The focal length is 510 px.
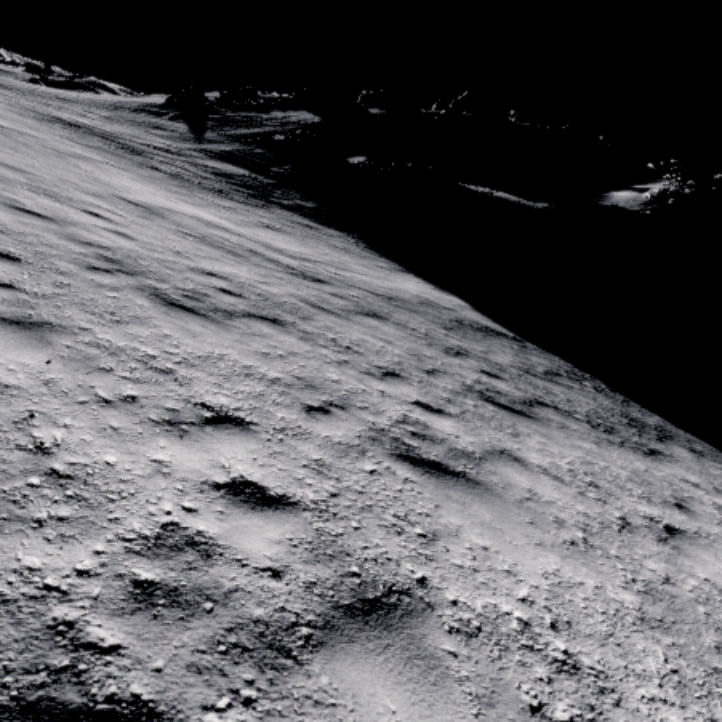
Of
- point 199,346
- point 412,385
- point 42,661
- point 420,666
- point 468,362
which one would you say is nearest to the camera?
point 42,661

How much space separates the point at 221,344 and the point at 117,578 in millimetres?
4086

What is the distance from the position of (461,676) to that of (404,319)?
10.5 metres

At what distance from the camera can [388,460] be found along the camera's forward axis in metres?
5.47

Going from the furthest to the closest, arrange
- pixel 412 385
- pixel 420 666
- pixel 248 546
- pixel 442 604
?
pixel 412 385 > pixel 442 604 > pixel 248 546 > pixel 420 666

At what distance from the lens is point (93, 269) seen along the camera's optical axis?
7123mm

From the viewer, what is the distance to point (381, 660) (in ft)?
9.98

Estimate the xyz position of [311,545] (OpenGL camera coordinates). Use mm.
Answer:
(-362, -1262, -3666)

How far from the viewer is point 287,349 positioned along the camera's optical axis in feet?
24.4

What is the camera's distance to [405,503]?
15.7 ft

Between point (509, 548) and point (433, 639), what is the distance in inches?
68.1

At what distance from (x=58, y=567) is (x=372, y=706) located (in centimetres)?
173

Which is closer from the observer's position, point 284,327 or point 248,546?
point 248,546

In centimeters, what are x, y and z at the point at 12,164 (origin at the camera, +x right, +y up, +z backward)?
(-870, 490, -1157)

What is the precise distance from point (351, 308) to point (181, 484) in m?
8.86

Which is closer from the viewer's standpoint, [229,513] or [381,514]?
[229,513]

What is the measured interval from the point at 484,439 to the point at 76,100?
43497 mm

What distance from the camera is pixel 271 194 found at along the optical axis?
2436cm

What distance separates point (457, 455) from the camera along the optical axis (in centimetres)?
641

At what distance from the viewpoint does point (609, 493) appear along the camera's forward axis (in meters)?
7.44

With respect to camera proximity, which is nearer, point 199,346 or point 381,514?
point 381,514

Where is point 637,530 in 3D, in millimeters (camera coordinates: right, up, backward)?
(3219, -1960, -6615)

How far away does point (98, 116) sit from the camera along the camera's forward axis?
31.7m
